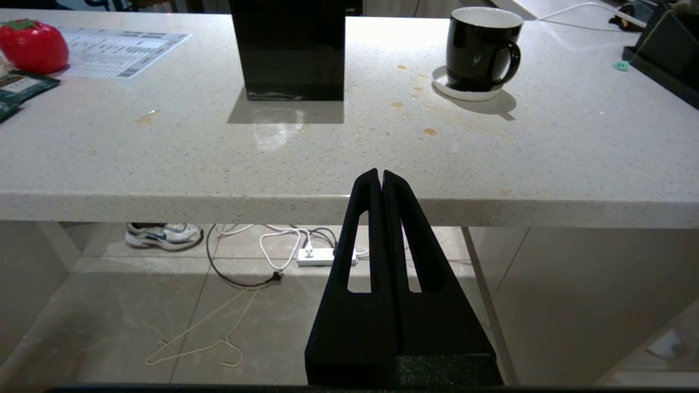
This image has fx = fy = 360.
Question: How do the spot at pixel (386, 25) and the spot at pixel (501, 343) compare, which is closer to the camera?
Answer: the spot at pixel (386, 25)

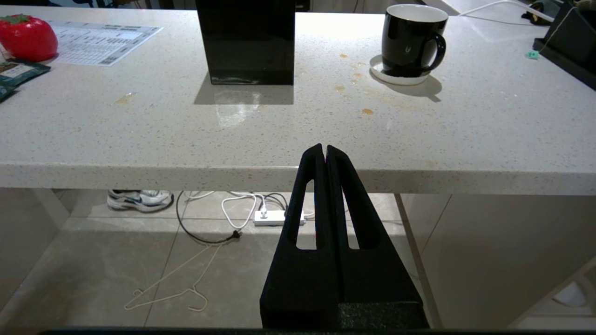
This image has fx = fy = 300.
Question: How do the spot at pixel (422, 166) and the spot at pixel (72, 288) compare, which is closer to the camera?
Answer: the spot at pixel (422, 166)

